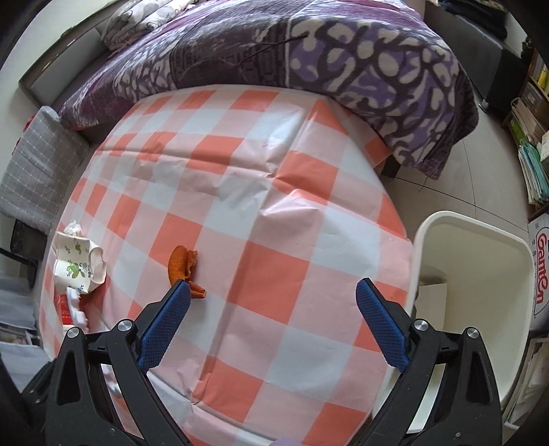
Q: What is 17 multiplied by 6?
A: 102
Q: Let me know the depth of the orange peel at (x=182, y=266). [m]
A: 0.178 m
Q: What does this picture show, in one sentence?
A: It shows a gripper's view of a checked tablecloth with a small orange-brown scrap on it, next to a white bin and a bed with purple patterned fabric.
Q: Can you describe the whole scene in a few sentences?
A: A table with an orange and white checked cover stands beside a bed spread with purple patterned fabric. A small orange-brown scrap lies on the cover, with some packaging at the left edge, and a white bin stands on the tiled floor to the right. Black gripper parts with blue pads reach in from the bottom of the view.
